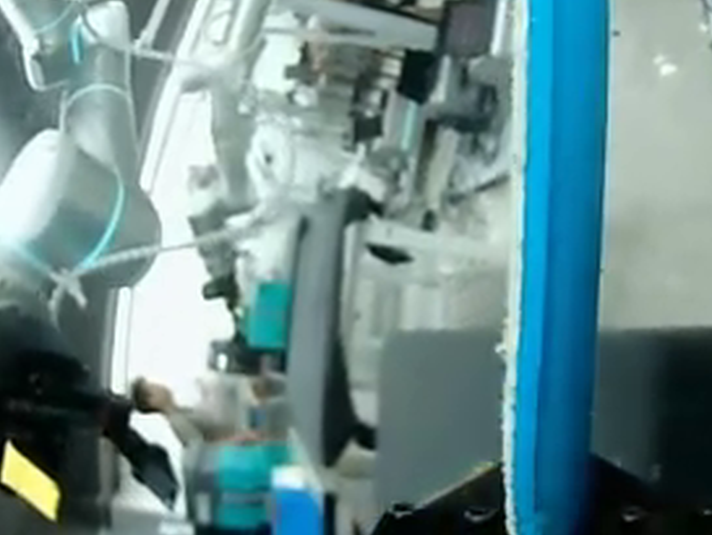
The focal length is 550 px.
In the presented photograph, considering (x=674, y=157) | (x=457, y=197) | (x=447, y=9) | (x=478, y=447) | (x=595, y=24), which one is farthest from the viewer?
(x=457, y=197)

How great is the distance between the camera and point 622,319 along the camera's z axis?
1.302m

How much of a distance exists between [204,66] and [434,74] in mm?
1291

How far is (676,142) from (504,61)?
2.529ft

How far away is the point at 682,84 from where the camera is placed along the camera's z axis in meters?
1.185

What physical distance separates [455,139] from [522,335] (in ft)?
9.160

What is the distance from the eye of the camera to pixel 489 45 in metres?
1.773

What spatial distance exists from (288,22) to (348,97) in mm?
2052

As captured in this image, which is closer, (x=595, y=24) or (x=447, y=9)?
(x=595, y=24)

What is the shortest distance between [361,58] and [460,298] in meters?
2.389

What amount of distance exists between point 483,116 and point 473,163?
0.732ft

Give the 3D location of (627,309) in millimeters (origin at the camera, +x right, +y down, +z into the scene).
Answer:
(689, 111, 1289)

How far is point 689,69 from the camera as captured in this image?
1.154m

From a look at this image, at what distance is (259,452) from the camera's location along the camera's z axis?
202.2 cm

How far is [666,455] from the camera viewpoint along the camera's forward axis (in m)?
0.224

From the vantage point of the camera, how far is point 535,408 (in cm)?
6.7

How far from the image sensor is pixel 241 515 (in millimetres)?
1859

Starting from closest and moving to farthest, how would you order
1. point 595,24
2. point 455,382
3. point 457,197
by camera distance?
point 595,24 < point 455,382 < point 457,197

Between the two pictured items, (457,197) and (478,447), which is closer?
(478,447)

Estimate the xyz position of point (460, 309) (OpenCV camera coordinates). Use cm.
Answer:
(42.8, 17.2, 224.0)

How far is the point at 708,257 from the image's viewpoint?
1026 millimetres

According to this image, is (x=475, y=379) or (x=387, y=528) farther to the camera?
(x=475, y=379)

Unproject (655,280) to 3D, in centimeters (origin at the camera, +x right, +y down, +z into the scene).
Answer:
(71.7, 3.3, 118.9)
